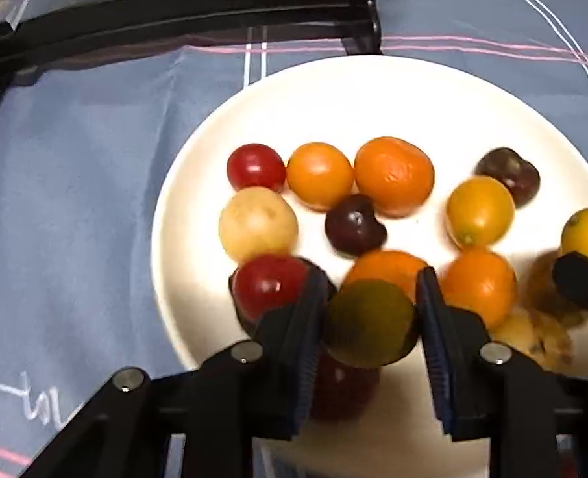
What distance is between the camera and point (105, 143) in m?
0.24

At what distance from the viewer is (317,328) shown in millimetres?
108

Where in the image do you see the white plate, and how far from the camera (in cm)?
(499,107), 23.0 cm

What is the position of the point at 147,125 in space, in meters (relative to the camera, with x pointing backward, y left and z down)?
(-0.251, 0.102, -0.072)

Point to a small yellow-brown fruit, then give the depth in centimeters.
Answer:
[369, 321], 10.4 centimeters

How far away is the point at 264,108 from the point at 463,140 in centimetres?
13.0

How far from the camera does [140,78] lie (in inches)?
10.99

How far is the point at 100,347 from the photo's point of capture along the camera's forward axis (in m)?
0.18

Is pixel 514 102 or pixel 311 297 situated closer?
pixel 311 297

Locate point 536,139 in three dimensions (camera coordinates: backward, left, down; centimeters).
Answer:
(-21.9, -15.7, -6.1)

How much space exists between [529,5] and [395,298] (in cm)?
41.0

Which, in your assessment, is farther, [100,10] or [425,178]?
[100,10]

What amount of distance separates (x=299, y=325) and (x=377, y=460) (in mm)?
87

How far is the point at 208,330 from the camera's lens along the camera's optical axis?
0.566ft

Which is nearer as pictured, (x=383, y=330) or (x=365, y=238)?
(x=383, y=330)

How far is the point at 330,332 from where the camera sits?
111mm

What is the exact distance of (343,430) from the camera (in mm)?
157

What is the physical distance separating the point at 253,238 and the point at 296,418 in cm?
11.4

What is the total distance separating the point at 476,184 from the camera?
7.39 inches
